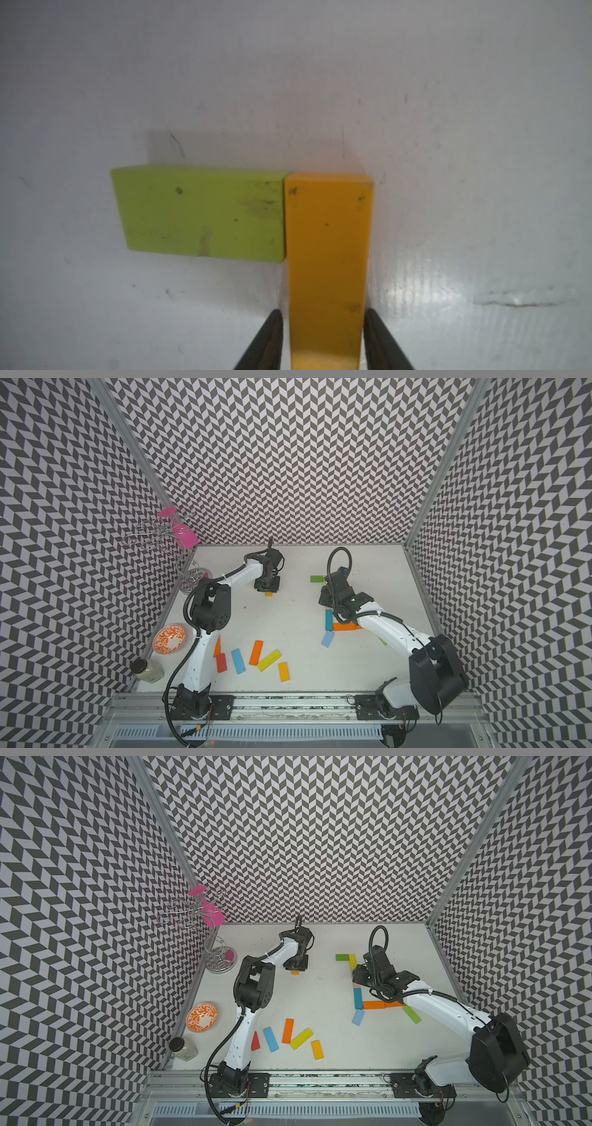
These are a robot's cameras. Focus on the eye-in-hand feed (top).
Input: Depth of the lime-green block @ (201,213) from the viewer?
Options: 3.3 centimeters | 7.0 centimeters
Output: 7.0 centimeters
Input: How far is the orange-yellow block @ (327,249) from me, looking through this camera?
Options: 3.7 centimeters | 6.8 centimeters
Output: 6.8 centimeters
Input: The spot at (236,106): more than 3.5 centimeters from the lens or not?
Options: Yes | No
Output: Yes
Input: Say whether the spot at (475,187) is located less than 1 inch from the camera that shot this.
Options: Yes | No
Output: No
